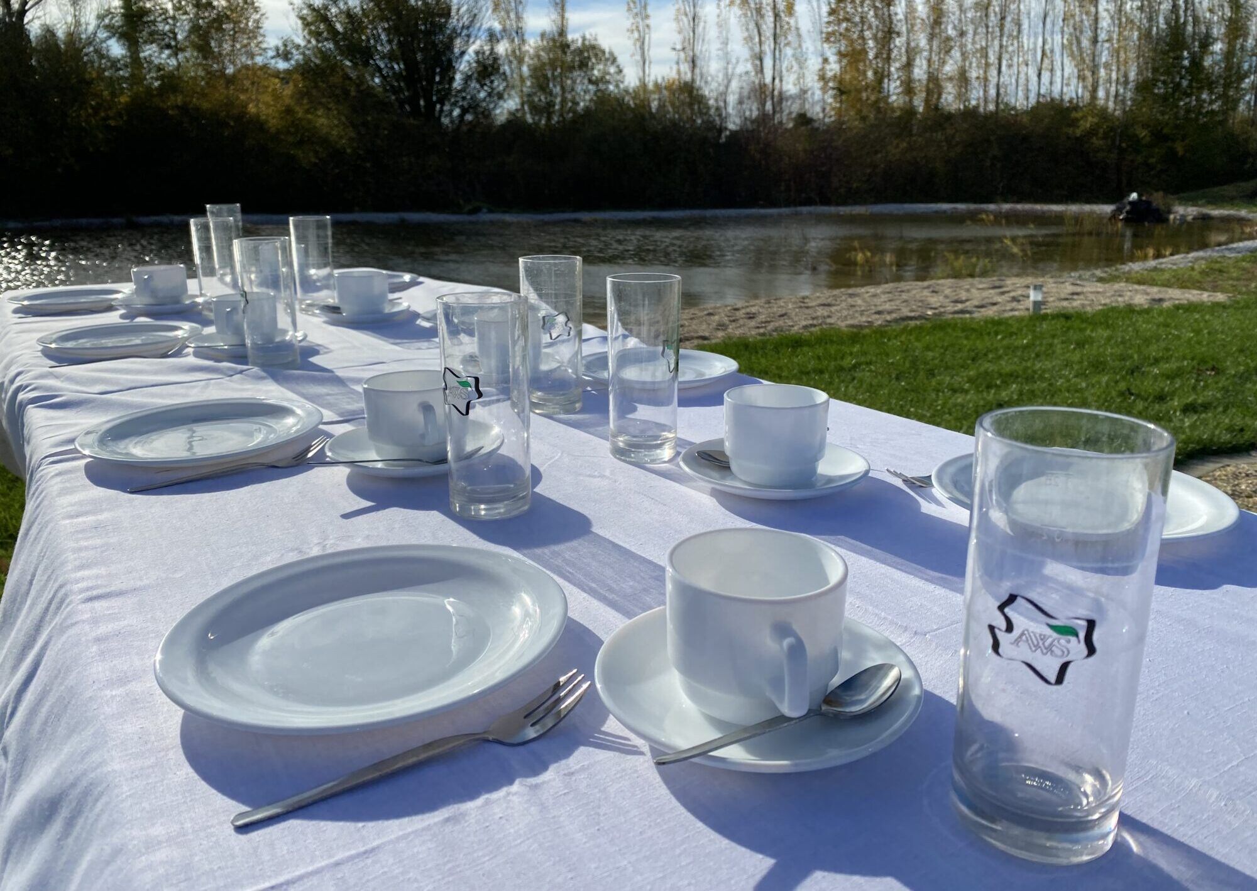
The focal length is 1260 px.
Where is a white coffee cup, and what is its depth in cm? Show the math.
Pixel: (755, 620)
Edges: (753, 527), (758, 719)
Apparent size = √((758 − 753)² + (719 − 527)²) = 192 px
True size ≈ 7.6 cm
Depth = focal length × true size ÷ apparent size = 1260 × 7.6 ÷ 192 = 49.9 cm
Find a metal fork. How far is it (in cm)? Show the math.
Pixel: (498, 731)
Edges: (231, 824), (588, 686)
Apparent size = √((588 − 231)² + (824 − 686)²) = 383 px
True size ≈ 16.0 cm
Depth = focal length × true size ÷ apparent size = 1260 × 16.0 ÷ 383 = 52.6 cm
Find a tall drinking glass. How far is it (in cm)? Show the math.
Pixel: (1053, 623)
Edges: (1031, 857), (1076, 412)
Apparent size = √((1076 − 1031)² + (857 − 412)²) = 447 px
True size ≈ 15.6 cm
Depth = focal length × true size ÷ apparent size = 1260 × 15.6 ÷ 447 = 44.0 cm
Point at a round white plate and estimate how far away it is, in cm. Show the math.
Pixel: (361, 639)
Edges: (157, 673), (564, 605)
Apparent size = √((564 − 157)² + (673 − 605)²) = 413 px
True size ≈ 19.1 cm
Depth = focal length × true size ÷ apparent size = 1260 × 19.1 ÷ 413 = 58.3 cm
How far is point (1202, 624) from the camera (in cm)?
61.0
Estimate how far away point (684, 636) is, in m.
0.506
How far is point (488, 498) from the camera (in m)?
0.771
